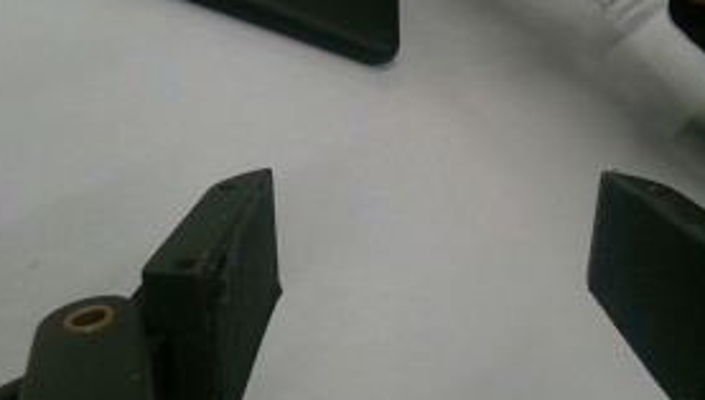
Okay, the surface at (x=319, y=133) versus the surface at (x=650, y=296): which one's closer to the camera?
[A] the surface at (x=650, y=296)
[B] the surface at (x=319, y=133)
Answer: A
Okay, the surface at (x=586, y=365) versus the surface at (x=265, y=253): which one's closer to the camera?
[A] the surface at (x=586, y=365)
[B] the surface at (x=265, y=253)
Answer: B
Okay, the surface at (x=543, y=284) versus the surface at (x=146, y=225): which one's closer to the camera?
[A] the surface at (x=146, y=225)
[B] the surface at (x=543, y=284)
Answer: A
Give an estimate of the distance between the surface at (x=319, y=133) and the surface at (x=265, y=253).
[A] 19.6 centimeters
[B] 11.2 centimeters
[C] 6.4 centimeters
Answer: B
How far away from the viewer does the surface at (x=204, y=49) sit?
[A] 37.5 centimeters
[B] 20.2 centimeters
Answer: B
